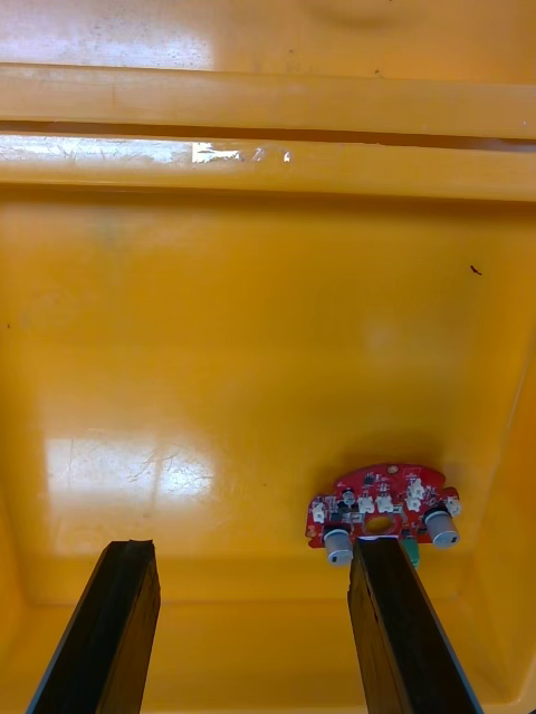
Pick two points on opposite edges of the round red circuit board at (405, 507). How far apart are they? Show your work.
Actual size ≈ 9.3 cm
Edges: (306, 524), (459, 498)
Size in the image = √((459 - 306)² + (524 - 498)²) = 155 px
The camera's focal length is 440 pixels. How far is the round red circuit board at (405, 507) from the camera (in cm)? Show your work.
Distance = focal length · actual size / size in the image = 440 · 9.3 / 155 = 26.4 cm
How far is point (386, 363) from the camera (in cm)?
23.8
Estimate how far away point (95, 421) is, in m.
0.243
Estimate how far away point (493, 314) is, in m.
0.230
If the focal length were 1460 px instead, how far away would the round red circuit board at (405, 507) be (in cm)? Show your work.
Distance = focal length · actual size / size in the image = 1460 · 9.3 / 155 = 87.6 cm
